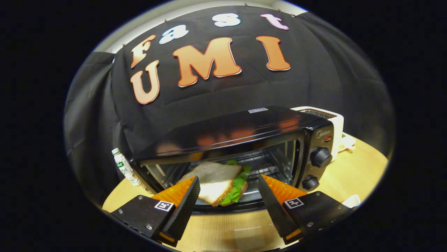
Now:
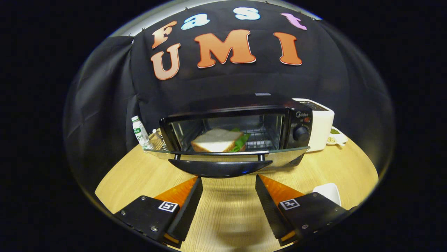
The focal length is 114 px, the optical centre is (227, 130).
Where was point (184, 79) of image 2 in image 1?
[167, 101]
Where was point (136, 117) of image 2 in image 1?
[116, 150]
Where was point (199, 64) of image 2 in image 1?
[180, 83]
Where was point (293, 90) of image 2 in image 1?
[286, 99]
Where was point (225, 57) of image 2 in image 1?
[208, 72]
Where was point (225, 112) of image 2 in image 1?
[212, 149]
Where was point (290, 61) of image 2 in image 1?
[278, 66]
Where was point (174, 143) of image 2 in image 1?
[154, 186]
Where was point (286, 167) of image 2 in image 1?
hidden
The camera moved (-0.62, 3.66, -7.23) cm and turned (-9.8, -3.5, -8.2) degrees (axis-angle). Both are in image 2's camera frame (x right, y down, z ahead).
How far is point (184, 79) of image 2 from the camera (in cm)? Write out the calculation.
In image 1: (167, 101)
Lens distortion: too large to triangulate
Depth by eye ≈ 59.7 cm
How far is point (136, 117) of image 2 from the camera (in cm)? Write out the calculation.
In image 1: (116, 150)
Lens distortion: too large to triangulate
Depth by eye ≈ 36.0 cm
